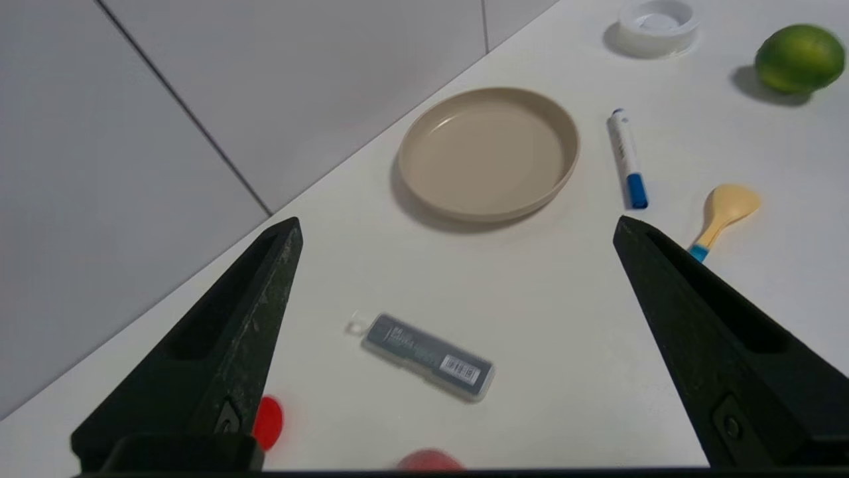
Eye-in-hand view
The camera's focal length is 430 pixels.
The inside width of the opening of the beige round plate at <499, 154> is 20.2 cm.
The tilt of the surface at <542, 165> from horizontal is 5°.
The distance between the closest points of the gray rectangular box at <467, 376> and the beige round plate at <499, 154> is 12.8 cm.
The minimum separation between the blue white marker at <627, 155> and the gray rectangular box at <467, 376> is 22.3 cm.
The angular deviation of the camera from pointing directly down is 36°.
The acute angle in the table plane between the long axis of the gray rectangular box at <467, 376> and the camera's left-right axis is 29°.
